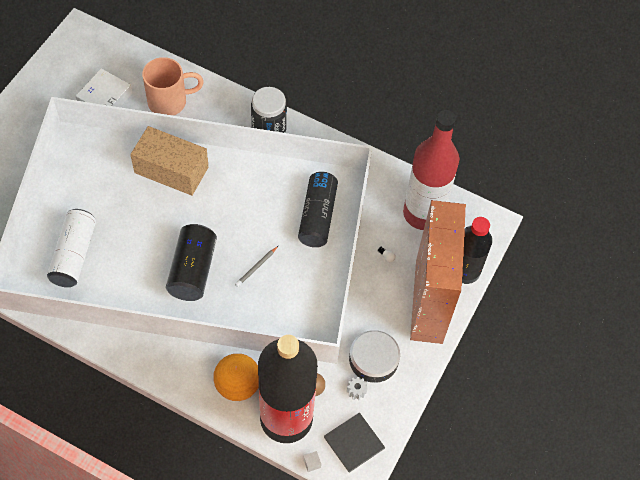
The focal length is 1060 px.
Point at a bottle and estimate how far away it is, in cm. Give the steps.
Pixel: (287, 389)
Edge pixels: (259, 389), (315, 389)
Span in the image = 315 - 259 = 56 px
Real span ≈ 8.3 cm
Depth = focal length × real span / span in the image = 1060 × 8.3 / 56 = 157.1 cm
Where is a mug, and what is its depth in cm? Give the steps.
Pixel: (163, 78)
Edge pixels: (153, 112), (179, 65)
Span in the image = √((179 - 153)² + (112 - 65)²) = 54 px
Real span ≈ 10.4 cm
Depth = focal length × real span / span in the image = 1060 × 10.4 / 54 = 204.1 cm
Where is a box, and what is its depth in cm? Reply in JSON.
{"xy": [438, 272], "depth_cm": 165.6}
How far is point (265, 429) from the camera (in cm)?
172.2
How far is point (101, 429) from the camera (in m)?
2.43
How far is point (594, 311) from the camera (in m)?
2.62
